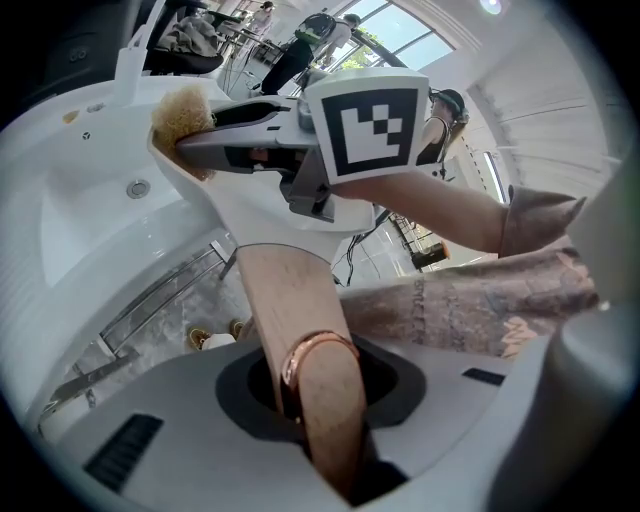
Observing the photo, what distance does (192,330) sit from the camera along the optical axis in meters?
0.618

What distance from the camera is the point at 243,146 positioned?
82 mm

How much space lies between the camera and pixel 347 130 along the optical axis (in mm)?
67

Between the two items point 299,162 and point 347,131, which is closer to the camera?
point 347,131

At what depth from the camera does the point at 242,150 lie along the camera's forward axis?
0.087 meters

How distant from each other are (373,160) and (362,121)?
0.091 feet

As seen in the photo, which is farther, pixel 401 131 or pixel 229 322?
pixel 229 322

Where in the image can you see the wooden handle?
(290,301)

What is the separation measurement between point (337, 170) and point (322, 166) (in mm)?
10

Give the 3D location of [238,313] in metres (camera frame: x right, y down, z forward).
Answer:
(-0.510, 0.366, 0.846)

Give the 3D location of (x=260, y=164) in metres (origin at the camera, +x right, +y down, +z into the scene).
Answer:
(-0.046, -0.070, 0.102)

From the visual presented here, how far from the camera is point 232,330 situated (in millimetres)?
767

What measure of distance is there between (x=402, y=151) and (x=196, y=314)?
1.027 meters

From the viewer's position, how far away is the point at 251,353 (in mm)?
64

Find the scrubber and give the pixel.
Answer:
(182,115)

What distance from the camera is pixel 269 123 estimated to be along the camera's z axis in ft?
0.273

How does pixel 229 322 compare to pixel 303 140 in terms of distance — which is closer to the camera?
pixel 303 140

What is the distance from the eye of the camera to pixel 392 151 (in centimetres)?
7.9
